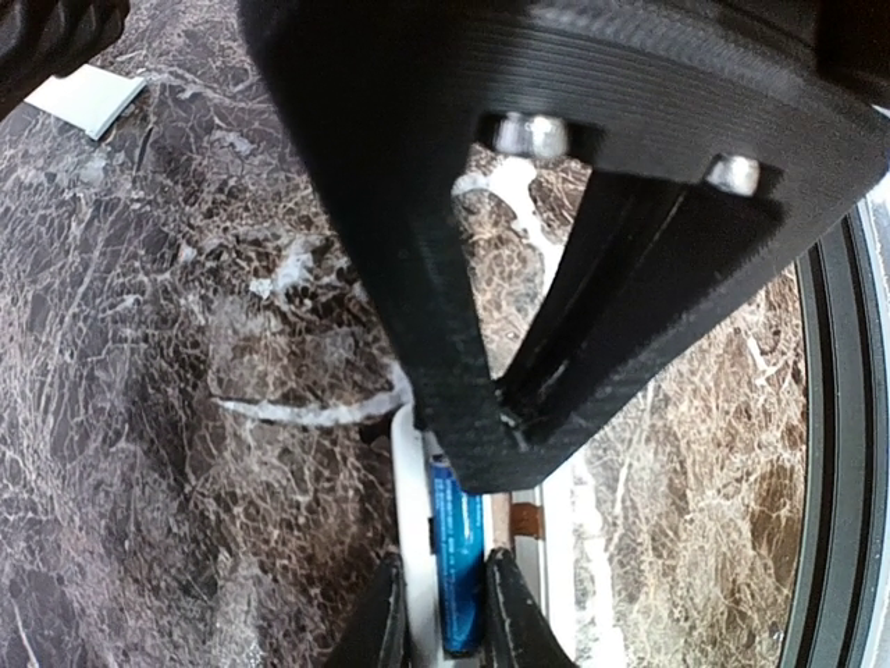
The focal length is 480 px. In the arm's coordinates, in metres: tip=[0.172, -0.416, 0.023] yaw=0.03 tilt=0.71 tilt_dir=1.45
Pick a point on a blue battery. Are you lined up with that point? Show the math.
Blue battery: at (459, 535)
Spot straight below the gripper: (444, 589)
Error right in the image ≈ 0.002 m
Error up in the image ≈ 0.013 m
Image right, in the arm's axes = (cos(yaw), sin(yaw)) = (cos(0.03), sin(0.03)) = (1.000, 0.030)
Image up, in the arm's axes = (-sin(yaw), cos(yaw)) = (-0.030, 1.000)
Move = error right · image right + error up · image up = 0.002 · (1.000, 0.030) + 0.013 · (-0.030, 1.000) = (0.002, 0.013) m
New position = tip + move = (0.172, -0.416) + (0.002, 0.013) = (0.174, -0.403) m
Length of the move = √(0.002² + 0.013²) = 0.013 m
Lined up (within 0.02 m)? 0.013 < 0.02, so yes
